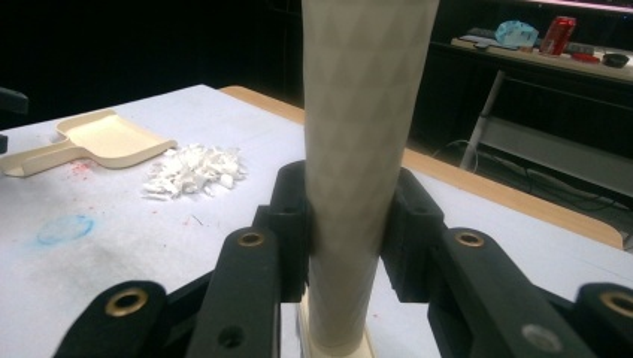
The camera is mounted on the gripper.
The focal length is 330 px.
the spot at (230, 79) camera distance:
149 cm.
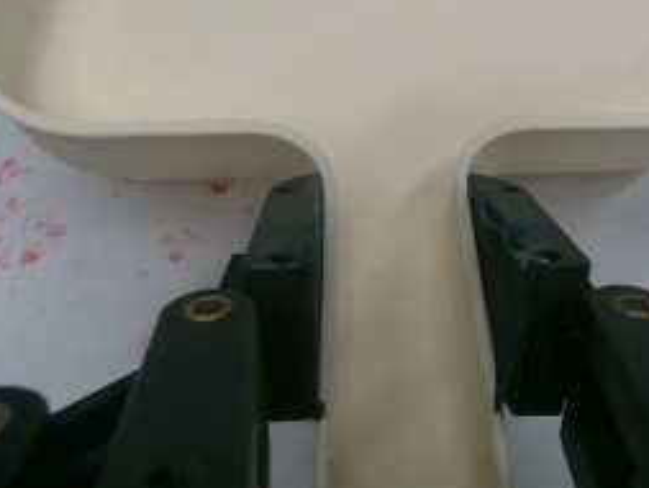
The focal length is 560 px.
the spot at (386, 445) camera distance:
9 cm.
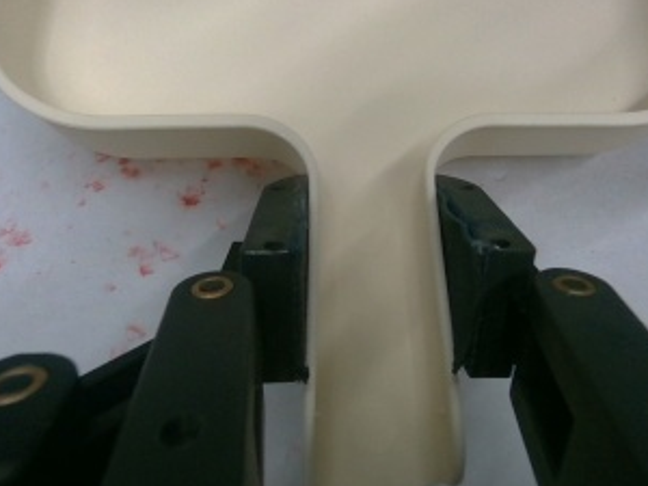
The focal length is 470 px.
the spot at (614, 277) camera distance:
12 cm.
